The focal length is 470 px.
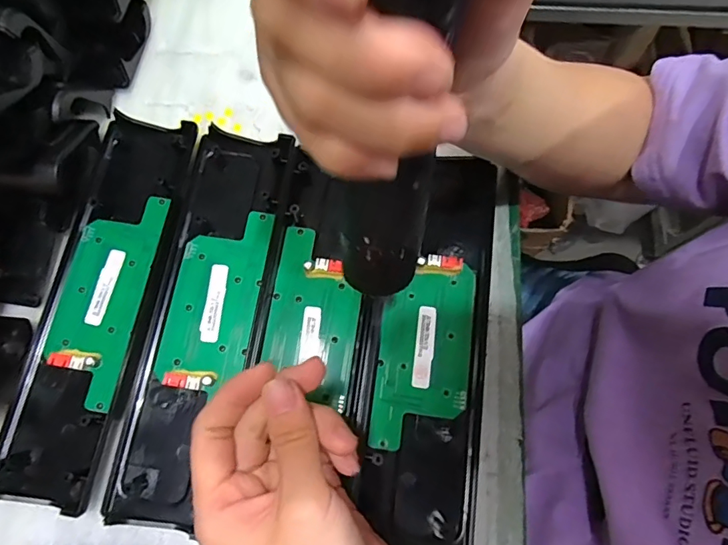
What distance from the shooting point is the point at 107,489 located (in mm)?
259

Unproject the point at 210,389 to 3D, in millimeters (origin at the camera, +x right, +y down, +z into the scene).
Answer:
(-91, 69, 272)

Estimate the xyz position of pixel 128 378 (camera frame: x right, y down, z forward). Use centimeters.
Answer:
(-14.3, 6.5, 27.8)

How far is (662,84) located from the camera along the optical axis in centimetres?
29.9

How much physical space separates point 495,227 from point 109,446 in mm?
277

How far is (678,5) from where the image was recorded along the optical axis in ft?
1.501

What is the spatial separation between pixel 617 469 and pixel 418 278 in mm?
161

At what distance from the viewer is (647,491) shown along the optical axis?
25.8cm

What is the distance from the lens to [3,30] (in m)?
0.262

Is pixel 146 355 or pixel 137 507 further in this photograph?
pixel 146 355

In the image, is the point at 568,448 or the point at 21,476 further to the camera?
the point at 568,448

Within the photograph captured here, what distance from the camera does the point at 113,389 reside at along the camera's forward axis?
0.274m

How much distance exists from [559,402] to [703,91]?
0.739 feet

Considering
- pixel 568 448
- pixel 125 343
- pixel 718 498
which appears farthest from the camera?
pixel 568 448

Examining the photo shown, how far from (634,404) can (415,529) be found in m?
0.149

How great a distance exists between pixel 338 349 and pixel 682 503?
19.4cm

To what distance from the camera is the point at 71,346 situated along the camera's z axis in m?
0.278

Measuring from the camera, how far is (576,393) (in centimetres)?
36.5

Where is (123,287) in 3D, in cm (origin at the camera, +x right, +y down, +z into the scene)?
(-15.2, 1.0, 29.3)

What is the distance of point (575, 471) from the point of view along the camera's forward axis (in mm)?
342

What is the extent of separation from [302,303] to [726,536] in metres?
0.237

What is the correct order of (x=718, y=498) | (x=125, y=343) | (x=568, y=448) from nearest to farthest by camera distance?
(x=718, y=498) < (x=125, y=343) < (x=568, y=448)
